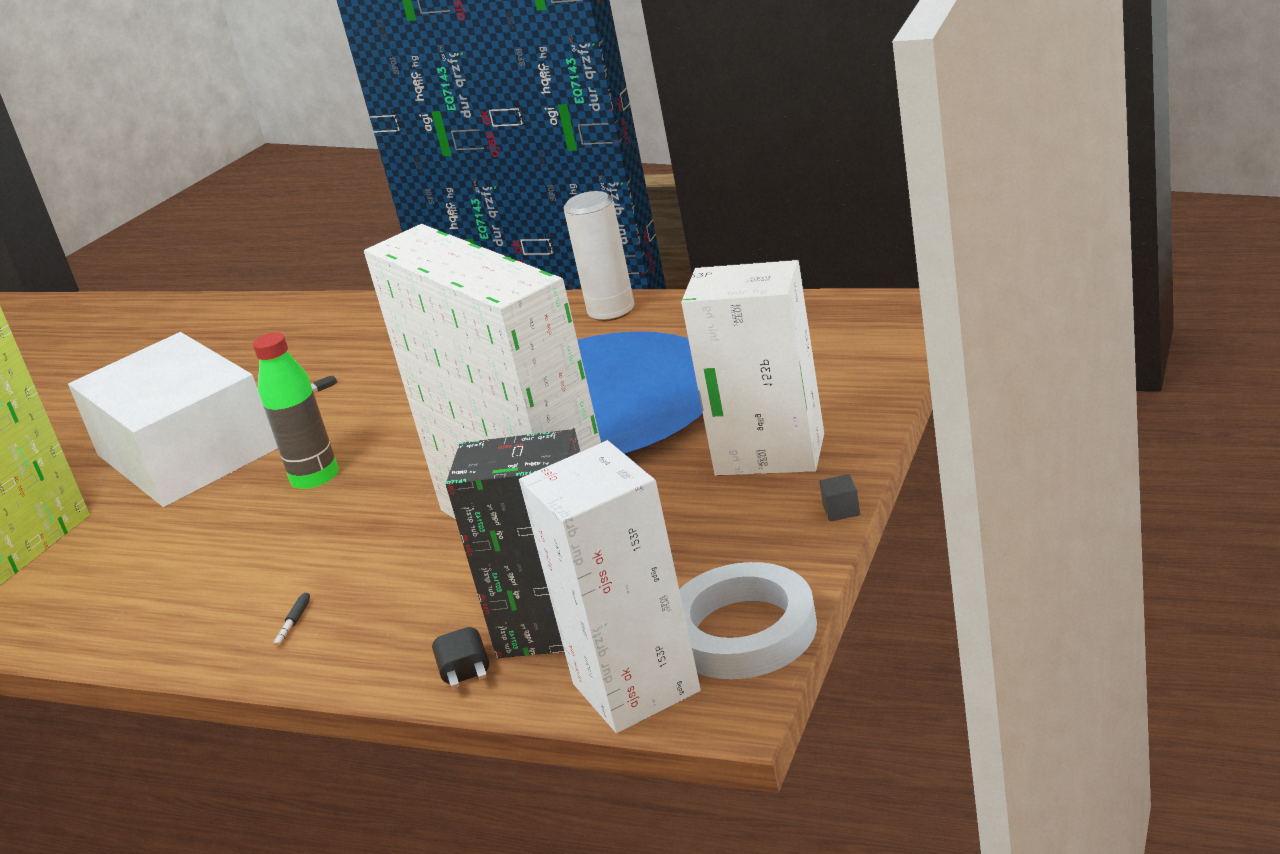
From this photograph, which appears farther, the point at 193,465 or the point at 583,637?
the point at 193,465

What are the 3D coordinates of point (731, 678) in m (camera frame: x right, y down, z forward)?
(0.068, 0.186, 1.185)

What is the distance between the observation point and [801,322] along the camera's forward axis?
1.372 meters

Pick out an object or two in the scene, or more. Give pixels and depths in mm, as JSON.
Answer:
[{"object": "can", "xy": [599, 255], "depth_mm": 1700}, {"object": "block", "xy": [839, 497], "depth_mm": 1325}]

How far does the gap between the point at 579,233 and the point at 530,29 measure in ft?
3.715

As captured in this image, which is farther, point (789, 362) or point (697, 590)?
point (789, 362)

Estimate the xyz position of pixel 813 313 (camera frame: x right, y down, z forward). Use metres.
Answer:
(0.181, -0.119, 1.669)

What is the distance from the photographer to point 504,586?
4.010ft

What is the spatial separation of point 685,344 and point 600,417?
0.138 m

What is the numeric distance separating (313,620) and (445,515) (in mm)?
167

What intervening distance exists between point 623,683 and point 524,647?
0.135m

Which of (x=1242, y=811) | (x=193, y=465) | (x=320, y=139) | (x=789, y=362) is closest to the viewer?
(x=789, y=362)

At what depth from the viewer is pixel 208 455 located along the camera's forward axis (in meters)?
1.584

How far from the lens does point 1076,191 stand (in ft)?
4.039

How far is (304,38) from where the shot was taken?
4586mm

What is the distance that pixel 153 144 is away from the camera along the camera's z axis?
4.559 m

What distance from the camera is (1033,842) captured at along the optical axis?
1.135m

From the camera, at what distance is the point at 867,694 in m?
2.224
